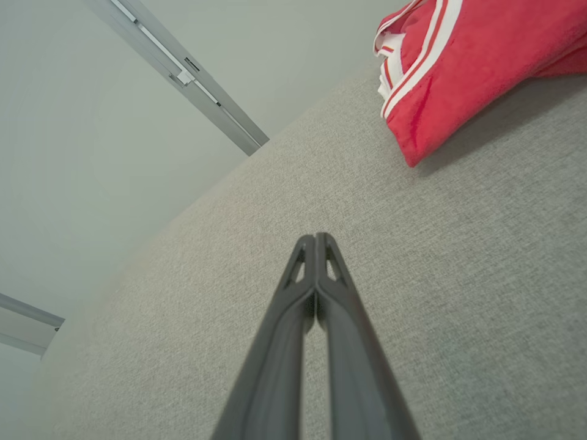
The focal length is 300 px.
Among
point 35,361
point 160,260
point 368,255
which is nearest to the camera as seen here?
point 368,255

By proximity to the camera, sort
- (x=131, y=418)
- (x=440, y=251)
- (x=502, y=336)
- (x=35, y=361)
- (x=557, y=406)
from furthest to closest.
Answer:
(x=35, y=361), (x=131, y=418), (x=440, y=251), (x=502, y=336), (x=557, y=406)

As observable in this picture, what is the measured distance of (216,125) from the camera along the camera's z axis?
0.74 m

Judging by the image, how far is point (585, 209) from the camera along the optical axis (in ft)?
0.42

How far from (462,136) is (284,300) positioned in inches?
7.11

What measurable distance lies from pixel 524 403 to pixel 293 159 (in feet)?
0.89

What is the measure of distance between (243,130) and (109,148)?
1.070 feet

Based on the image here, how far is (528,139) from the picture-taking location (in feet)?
0.54

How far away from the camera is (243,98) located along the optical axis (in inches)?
27.94

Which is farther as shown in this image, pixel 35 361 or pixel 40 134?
pixel 35 361

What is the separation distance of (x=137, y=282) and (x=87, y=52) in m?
0.50

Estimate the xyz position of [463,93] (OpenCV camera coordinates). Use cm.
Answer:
(9.6, -7.1, 16.4)

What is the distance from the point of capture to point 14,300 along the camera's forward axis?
1.02 metres

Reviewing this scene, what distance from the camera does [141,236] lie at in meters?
0.92

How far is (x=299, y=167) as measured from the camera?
308 millimetres

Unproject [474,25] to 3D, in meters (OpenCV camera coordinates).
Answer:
(0.106, -0.114, 0.168)

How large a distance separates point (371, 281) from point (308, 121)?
254 mm

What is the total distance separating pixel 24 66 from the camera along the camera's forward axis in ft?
1.99

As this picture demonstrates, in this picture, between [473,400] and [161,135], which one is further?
[161,135]

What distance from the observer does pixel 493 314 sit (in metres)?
0.13

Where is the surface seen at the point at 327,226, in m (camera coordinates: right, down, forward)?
(0.026, 0.005, 0.228)

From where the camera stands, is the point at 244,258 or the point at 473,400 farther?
the point at 244,258

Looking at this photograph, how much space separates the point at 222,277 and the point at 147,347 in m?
0.11
